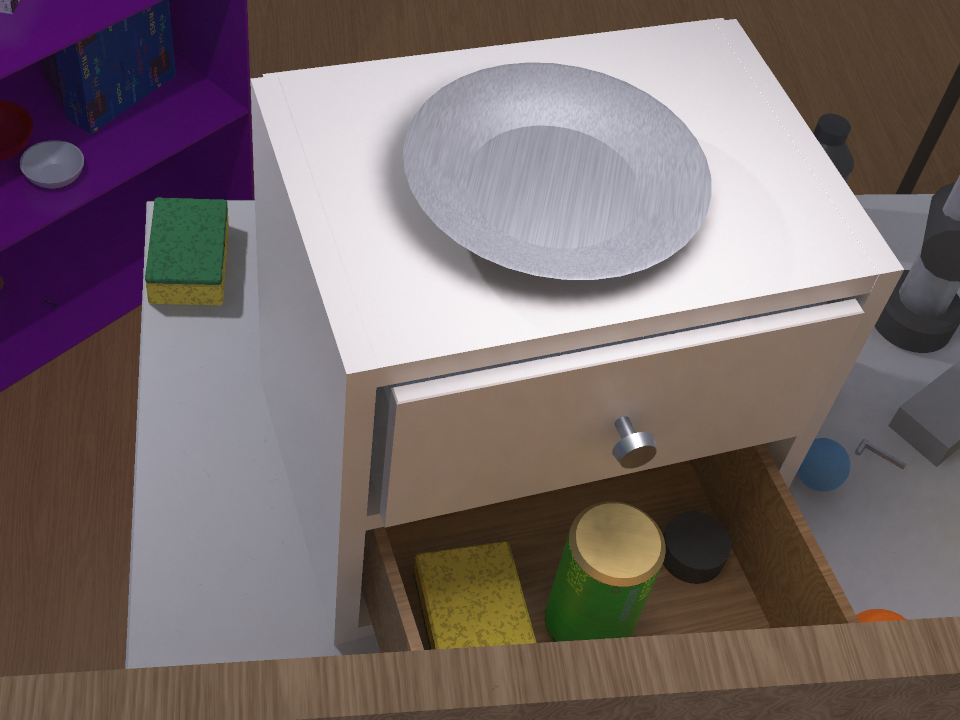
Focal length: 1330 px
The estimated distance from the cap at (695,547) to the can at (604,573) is 0.160 metres.
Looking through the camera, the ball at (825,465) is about 1.079 metres away.
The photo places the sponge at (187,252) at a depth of 1.155 metres.
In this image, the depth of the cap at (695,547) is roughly 1.013 metres.
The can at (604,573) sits 0.876 metres from the camera.
